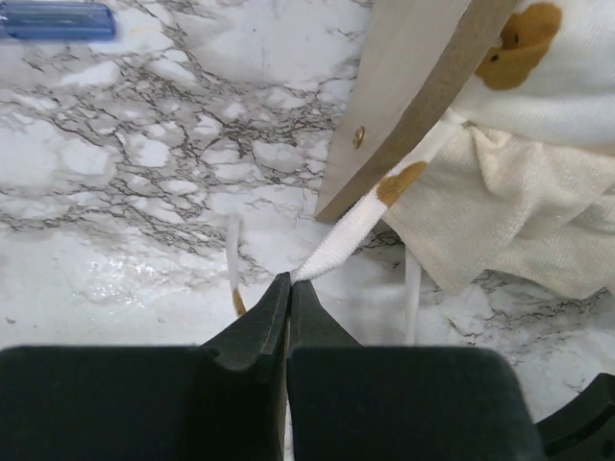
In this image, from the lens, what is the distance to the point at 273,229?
0.277 m

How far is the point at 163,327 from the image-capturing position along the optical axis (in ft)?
0.822

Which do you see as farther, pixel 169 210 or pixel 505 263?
pixel 169 210

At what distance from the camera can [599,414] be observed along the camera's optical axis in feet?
0.526

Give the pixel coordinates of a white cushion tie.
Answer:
(350,230)

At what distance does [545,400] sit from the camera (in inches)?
11.56

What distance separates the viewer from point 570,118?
0.167m

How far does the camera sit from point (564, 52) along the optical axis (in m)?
0.147

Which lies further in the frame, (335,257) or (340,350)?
(335,257)

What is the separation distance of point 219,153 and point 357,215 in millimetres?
168

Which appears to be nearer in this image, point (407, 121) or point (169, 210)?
point (407, 121)

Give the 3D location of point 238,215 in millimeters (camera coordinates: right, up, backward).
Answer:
(-52, 14, -274)

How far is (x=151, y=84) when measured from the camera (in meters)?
0.279

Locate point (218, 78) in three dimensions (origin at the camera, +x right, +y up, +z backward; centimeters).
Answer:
(-7.1, 12.2, -29.0)

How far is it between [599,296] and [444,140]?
25.6 cm

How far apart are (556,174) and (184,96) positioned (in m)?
0.248

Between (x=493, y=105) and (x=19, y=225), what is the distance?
289 millimetres

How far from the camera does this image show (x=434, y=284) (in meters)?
0.294
